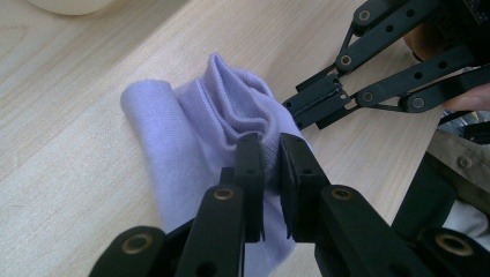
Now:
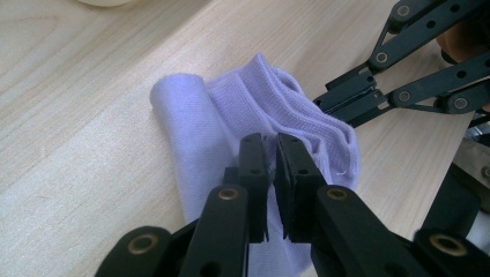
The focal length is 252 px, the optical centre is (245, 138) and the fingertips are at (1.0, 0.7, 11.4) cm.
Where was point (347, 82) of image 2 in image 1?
[315, 84]
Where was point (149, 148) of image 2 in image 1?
[124, 153]
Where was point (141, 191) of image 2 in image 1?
[116, 195]
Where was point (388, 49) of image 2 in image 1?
[352, 51]
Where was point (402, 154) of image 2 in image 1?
[375, 150]
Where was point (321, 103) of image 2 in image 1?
[291, 105]
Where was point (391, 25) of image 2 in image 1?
[354, 29]
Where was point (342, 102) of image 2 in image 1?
[311, 103]
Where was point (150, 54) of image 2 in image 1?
[123, 61]
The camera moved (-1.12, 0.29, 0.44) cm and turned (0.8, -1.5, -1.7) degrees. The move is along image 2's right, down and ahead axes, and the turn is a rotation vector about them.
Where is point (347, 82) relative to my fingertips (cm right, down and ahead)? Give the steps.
Same point in image 1: (315, 84)
Lens distortion: small
With the camera's turn undone = (315, 84) rotated by (-0.8, 1.5, 1.7) degrees = (323, 89)
Disparity in x = 323 − 347 = -24 px
Pixels from centre = 323 − 245 = 78 px
Depth = (focal length × move right − pixels from centre × move ahead) / disparity = (252 × (-1.12) − 78 × 0.44) / (-24) = (-282.24 − 34.32) / (-24) = -316.56 / (-24) = 13.2 cm
Right of the camera = (x − centre x) × depth / focal length = (347 − 245) × 13.2 / 252 = 5.3 cm
Down from the camera = (y − centre y) × depth / focal length = (82 − 138) × 13.2 / 252 = -2.9 cm
From the fingertips = (right, down, depth) − fingertips = (5.3, -2.9, 13.2) − (1.0, 0.7, 11.4) = (4.3, -3.6, 1.8) cm
Between the fingers? no
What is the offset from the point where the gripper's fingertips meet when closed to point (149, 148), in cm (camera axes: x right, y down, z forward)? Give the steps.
Same point in image 1: (124, 153)
Lens distortion: small
With the camera's turn undone = (124, 153) rotated by (-0.8, 1.5, 1.7) degrees = (131, 153)
Disparity in x = 131 − 149 = -18 px
Pixels from centre = 131 − 245 = -114 px
Depth = (focal length × move right − pixels from centre × move ahead) / disparity = (252 × (-1.12) − (-114) × 0.44) / (-18) = (-282.24 − (-50.16)) / (-18) = -232.08 / (-18) = 12.9 cm
Right of the camera = (x − centre x) × depth / focal length = (149 − 245) × 12.9 / 252 = -4.9 cm
Down from the camera = (y − centre y) × depth / focal length = (148 − 138) × 12.9 / 252 = 0.5 cm
From the fingertips = (right, down, depth) − fingertips = (-4.9, 0.5, 12.9) − (1.0, 0.7, 11.4) = (-5.9, -0.2, 1.5) cm
Between the fingers? no
